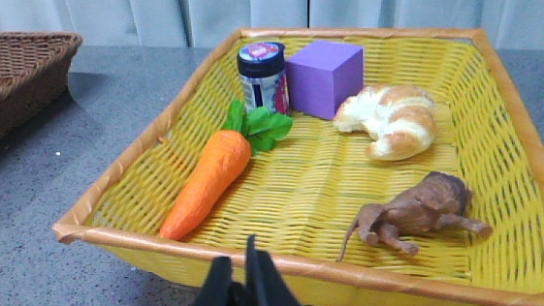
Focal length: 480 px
**Question:** What is the distance between the camera and the brown toy animal?
**Answer:** From the viewpoint of this photo, the brown toy animal is 33.7 centimeters away.

**Question:** What is the true 3D distance from the croissant near (391, 119) to the brown toy animal near (416, 213)?
**Answer:** The real-world distance between the croissant and the brown toy animal is approximately 12.3 centimeters.

**Question:** Which is nearer to us in this shot, the toy carrot or the purple block?
**Answer:** The toy carrot and the purple block differ in depth, and the closer of them is the toy carrot.

**Question:** What width must the gripper clear to close on the dark jar?
**Answer:** The physical width of the dark jar comes out to 4.4 centimeters.

**Question:** Could you tell me the width of the croissant?
**Answer:** To grasp the croissant, the gripper must open about 9.6 centimeters.

**Question:** How long is the dark jar from one end to the other?
**Answer:** Tip to tip, the dark jar measures about 6.7 centimeters.

**Question:** Estimate how far from the lens the dark jar is.
**Answer:** Along the camera's viewing axis, the dark jar is 47.1 centimeters out.

